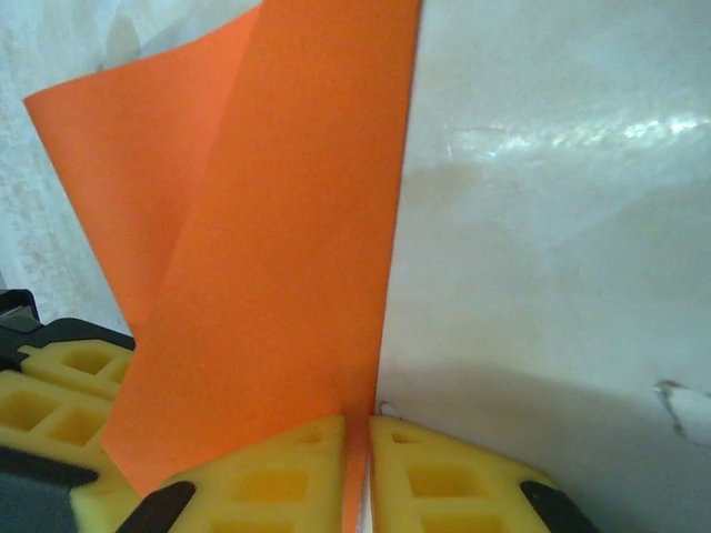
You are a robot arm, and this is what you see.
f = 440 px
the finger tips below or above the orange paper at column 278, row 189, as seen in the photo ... below
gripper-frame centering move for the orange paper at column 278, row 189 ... 1.5 cm to the left; 5.0 cm up
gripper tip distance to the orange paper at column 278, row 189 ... 5.4 cm
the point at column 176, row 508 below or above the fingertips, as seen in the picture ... below
